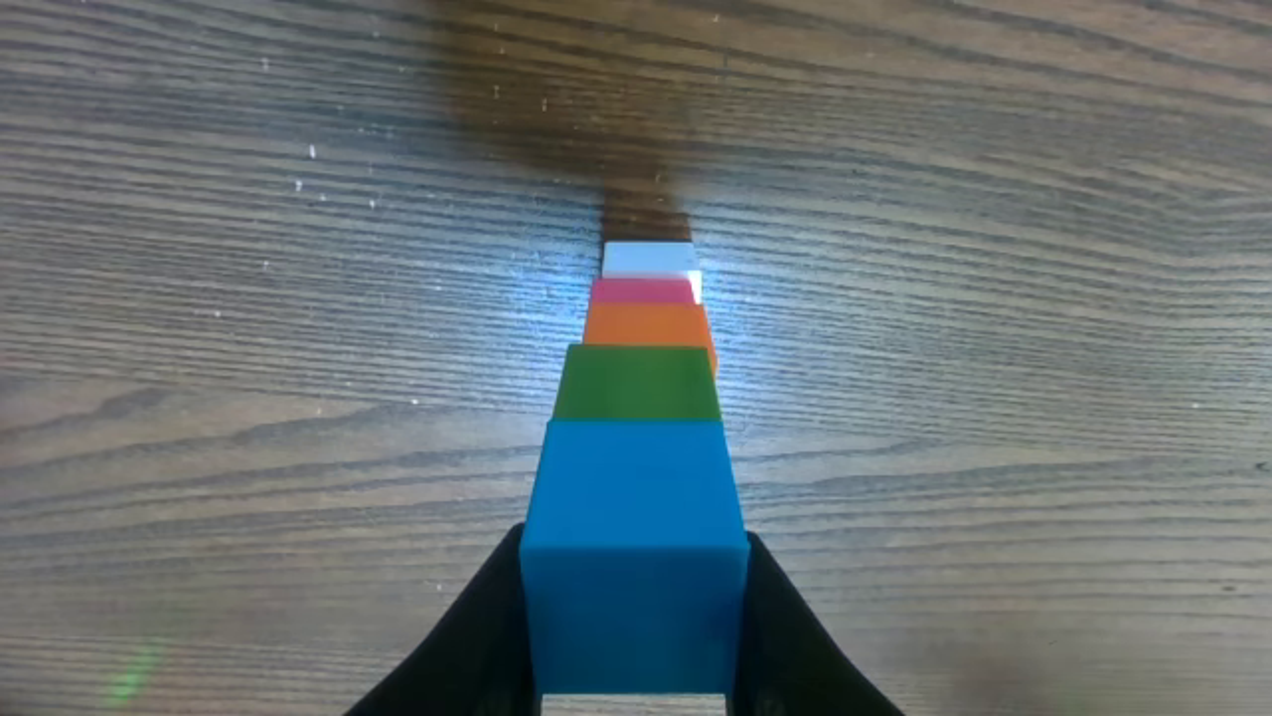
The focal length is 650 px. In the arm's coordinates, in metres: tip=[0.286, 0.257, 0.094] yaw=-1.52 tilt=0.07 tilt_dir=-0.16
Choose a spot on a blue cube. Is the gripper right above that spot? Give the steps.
Blue cube: pixel (635, 537)
Spot straight below the gripper: (635, 564)
Error right in the picture ≈ 0.000 m
Error up in the picture ≈ 0.020 m
Picture right, in the arm's axes = (cos(yaw), sin(yaw)) = (cos(-1.52), sin(-1.52)) = (0.051, -0.999)
Picture up, in the arm's axes = (-sin(yaw), cos(yaw)) = (0.999, 0.051)
Move = error right × picture right + error up × picture up = 0.000 × (0.051, -0.999) + 0.020 × (0.999, 0.051) = (0.020, 0.001) m
New position = tip + move = (0.286, 0.257) + (0.020, 0.001) = (0.306, 0.258) m
Length of the move = √(0.020² + 0.001²) = 0.02002 m
Lined up (within 0.02 m)? 0.02002 ≥ 0.02, so no
